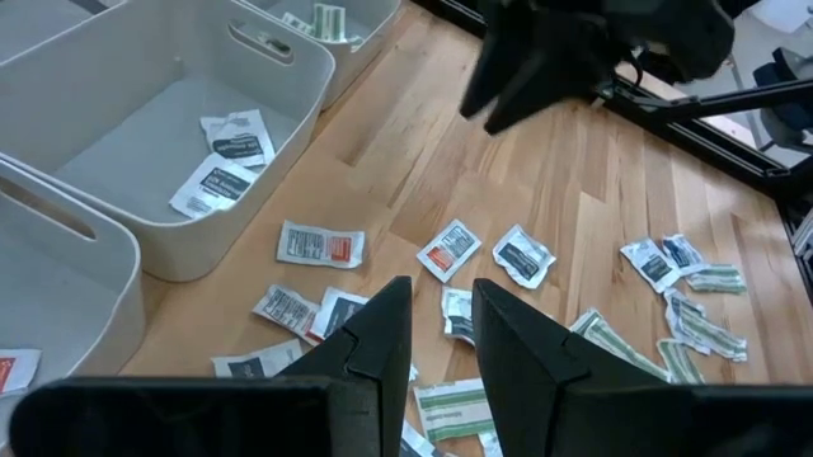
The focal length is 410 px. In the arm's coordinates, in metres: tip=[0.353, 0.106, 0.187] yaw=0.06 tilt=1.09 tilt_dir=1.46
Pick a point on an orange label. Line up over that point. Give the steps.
Orange label: at (339, 243)
Going straight down, the gripper lands at: (331, 453)
Offset right in the image ≈ -0.013 m
Offset up in the image ≈ 0.145 m
Image right, in the arm's axes = (cos(yaw), sin(yaw)) = (cos(0.06), sin(0.06)) = (0.998, 0.060)
Image up, in the arm's axes = (-sin(yaw), cos(yaw)) = (-0.060, 0.998)
Move = offset right * image right + offset up * image up = -0.013 * (0.998, 0.060) + 0.145 * (-0.060, 0.998) = (-0.022, 0.144) m
New position = tip + move = (0.353, 0.106) + (-0.022, 0.144) = (0.331, 0.250) m
Distance to move = sqrt((-0.022)^2 + 0.144^2) = 0.146 m
Already lined up (within 0.02 m)? 0.146 >= 0.02, so no
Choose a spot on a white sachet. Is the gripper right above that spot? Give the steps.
White sachet: at (311, 245)
Going straight down, the gripper lands at: (331, 453)
Offset right in the image ≈ -0.034 m
Offset up in the image ≈ 0.137 m
Image right, in the arm's axes = (cos(yaw), sin(yaw)) = (cos(0.06), sin(0.06)) = (0.998, 0.060)
Image up, in the arm's axes = (-sin(yaw), cos(yaw)) = (-0.060, 0.998)
Move = offset right * image right + offset up * image up = -0.034 * (0.998, 0.060) + 0.137 * (-0.060, 0.998) = (-0.042, 0.135) m
New position = tip + move = (0.353, 0.106) + (-0.042, 0.135) = (0.311, 0.241) m
Distance to move = sqrt((-0.042)^2 + 0.135^2) = 0.141 m
Lined up (within 0.02 m)? 0.141 >= 0.02, so no
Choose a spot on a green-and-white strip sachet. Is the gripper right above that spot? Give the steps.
Green-and-white strip sachet: at (684, 370)
Going straight down, the gripper lands at: (331, 453)
Offset right in the image ≈ 0.302 m
Offset up in the image ≈ 0.086 m
Image right, in the arm's axes = (cos(yaw), sin(yaw)) = (cos(0.06), sin(0.06)) = (0.998, 0.060)
Image up, in the arm's axes = (-sin(yaw), cos(yaw)) = (-0.060, 0.998)
Move = offset right * image right + offset up * image up = 0.302 * (0.998, 0.060) + 0.086 * (-0.060, 0.998) = (0.296, 0.104) m
New position = tip + move = (0.353, 0.106) + (0.296, 0.104) = (0.649, 0.210) m
Distance to move = sqrt(0.296^2 + 0.104^2) = 0.314 m
Lined up (within 0.02 m)? 0.314 >= 0.02, so no
